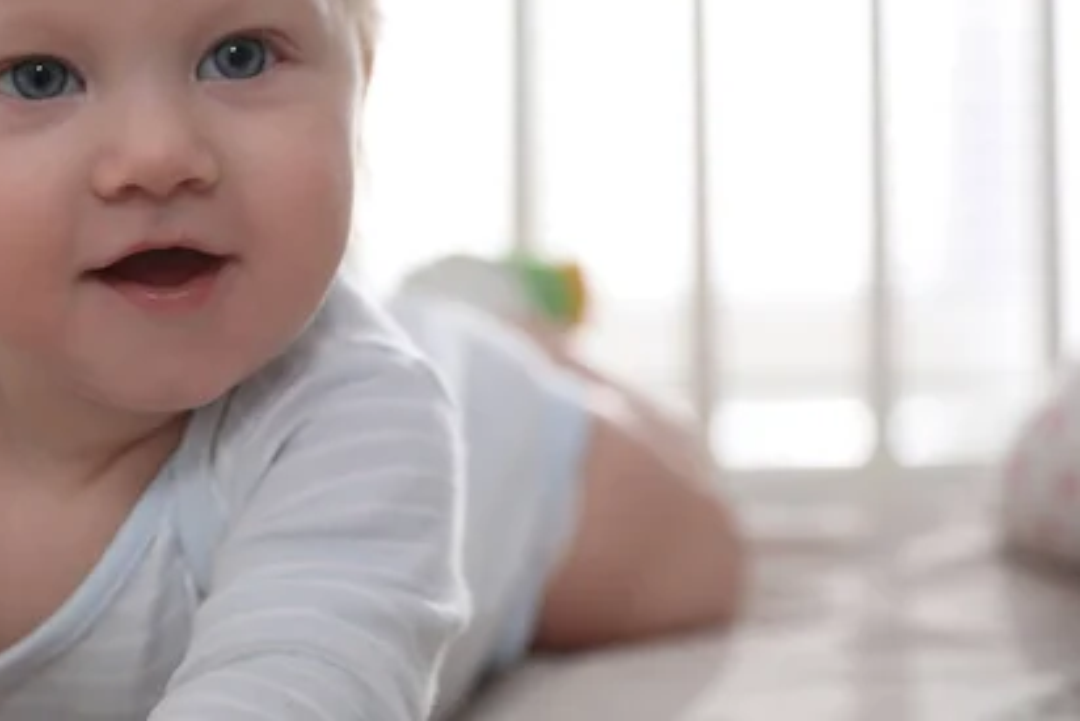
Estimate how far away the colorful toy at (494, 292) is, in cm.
134.5
